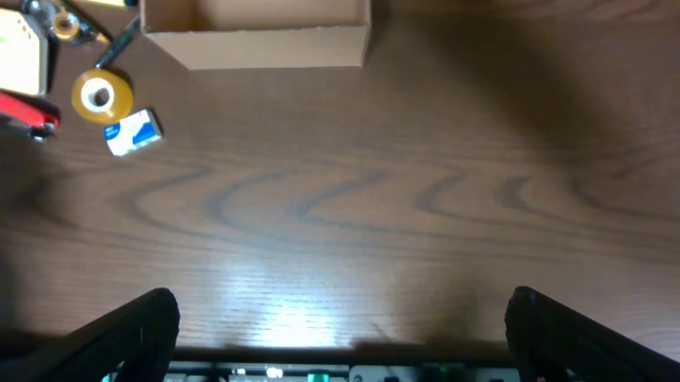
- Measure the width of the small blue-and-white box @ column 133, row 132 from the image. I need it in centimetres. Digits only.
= 3.6
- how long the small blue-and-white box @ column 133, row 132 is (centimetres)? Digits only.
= 5.7
